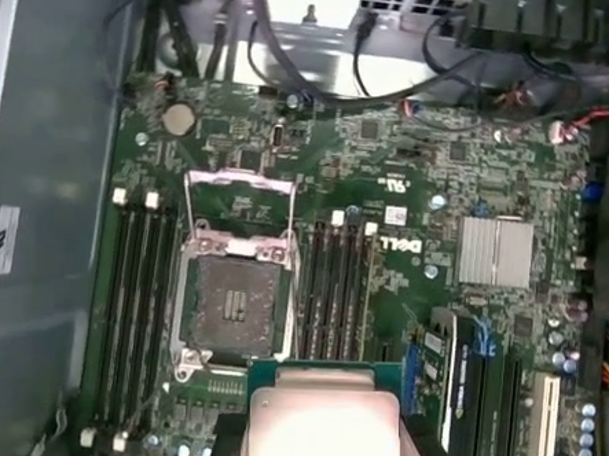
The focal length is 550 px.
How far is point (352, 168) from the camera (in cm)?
35.1
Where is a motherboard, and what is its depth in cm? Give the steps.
Pixel: (278, 228)
Edge pixels: (97, 280), (583, 321)
Size in the image = √((583 − 97)² + (321 − 280)²) = 488 px
Real size ≈ 30.7 cm
Distance = focal length × real size ÷ size in the image = 550 × 30.7 ÷ 488 = 34.6 cm
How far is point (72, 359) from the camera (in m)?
0.336
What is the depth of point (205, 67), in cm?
37.4
